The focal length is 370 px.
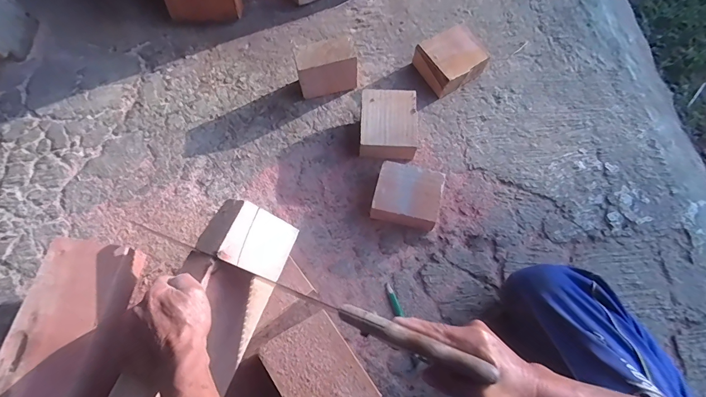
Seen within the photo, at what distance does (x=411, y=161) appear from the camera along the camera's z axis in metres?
0.741

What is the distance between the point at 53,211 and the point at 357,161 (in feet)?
1.947

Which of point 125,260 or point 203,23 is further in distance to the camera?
point 203,23

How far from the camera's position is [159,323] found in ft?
1.380

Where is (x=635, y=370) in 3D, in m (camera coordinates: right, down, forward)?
(0.342, 0.208, 0.447)

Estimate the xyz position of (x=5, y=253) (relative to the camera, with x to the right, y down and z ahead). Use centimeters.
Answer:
(-64.2, 10.2, 68.4)

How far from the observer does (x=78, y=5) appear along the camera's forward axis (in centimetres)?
86.4

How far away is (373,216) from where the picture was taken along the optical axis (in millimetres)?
693

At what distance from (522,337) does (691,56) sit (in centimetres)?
97.4

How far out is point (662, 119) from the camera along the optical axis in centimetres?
80.9

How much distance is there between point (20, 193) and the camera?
0.727 meters

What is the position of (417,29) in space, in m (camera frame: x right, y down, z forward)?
(0.152, -0.394, 0.864)

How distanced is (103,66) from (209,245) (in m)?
0.599

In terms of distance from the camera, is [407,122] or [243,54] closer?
[407,122]

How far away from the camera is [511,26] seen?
0.871 meters

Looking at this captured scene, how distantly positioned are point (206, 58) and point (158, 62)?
4.19 inches

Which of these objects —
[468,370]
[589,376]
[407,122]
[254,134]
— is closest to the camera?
[468,370]

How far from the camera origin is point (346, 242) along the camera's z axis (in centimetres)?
70.0

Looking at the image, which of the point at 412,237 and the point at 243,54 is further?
the point at 243,54

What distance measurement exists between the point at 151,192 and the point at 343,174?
1.242 feet

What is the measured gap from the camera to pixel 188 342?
0.408 metres

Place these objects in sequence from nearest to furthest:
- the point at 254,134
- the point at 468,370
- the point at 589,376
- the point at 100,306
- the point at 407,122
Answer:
the point at 468,370, the point at 589,376, the point at 100,306, the point at 407,122, the point at 254,134

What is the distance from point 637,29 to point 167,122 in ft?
3.830
